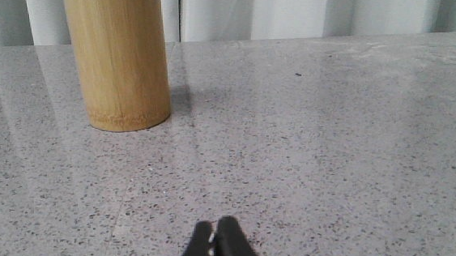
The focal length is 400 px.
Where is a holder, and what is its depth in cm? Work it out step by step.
Location: (117, 49)
Edge pixels: (75, 54), (164, 36)
Apparent span = sqrt((164 - 75)^2 + (54 - 36)^2) = 91 px
True span: about 7.6 cm
Distance from the camera = focal length * true span / apparent span = 400 * 7.6 / 91 = 33.4 cm
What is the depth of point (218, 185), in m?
0.279
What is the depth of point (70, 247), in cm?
22.8
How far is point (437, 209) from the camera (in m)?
0.249
